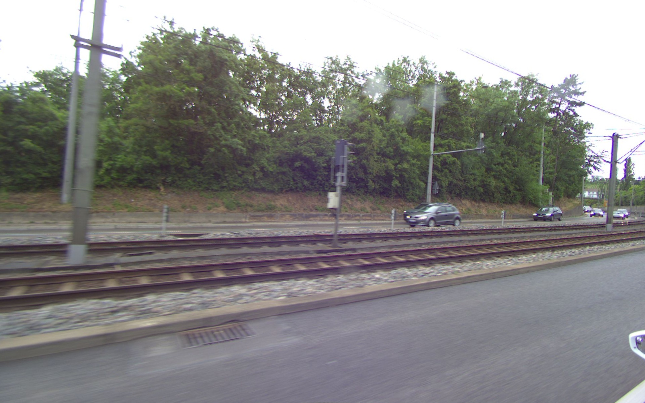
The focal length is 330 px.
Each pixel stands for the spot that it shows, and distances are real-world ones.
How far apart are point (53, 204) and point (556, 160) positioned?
60.5 meters

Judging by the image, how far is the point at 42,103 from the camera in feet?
56.8

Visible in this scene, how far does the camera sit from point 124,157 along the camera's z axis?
1935 centimetres

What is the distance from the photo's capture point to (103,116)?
28.2 metres

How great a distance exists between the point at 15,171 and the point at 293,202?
15424 millimetres

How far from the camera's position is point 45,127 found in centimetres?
1708

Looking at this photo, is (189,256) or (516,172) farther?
(516,172)

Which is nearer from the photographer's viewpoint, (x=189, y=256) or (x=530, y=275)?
(x=530, y=275)

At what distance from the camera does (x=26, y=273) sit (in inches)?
252

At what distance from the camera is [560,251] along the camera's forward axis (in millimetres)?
10263

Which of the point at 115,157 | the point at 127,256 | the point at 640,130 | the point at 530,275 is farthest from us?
the point at 640,130

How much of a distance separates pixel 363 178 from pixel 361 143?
300 cm

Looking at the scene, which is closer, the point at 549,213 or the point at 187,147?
the point at 187,147

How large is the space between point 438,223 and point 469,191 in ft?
59.0

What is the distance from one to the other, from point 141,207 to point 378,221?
16.0 meters

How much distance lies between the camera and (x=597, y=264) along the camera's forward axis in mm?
8786

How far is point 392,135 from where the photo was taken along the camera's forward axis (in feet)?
92.7

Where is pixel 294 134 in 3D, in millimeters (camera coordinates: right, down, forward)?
(-2120, -4698, 23305)

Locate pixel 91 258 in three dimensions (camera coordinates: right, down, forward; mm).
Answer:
(-5341, 1192, 7564)

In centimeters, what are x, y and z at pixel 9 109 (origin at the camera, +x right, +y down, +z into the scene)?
(-1614, -464, 1689)

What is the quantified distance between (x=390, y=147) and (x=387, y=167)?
6.93 ft

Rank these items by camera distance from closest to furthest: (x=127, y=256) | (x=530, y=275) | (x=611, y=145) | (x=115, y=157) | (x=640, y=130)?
(x=530, y=275) → (x=127, y=256) → (x=115, y=157) → (x=640, y=130) → (x=611, y=145)

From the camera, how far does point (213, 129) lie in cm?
2033
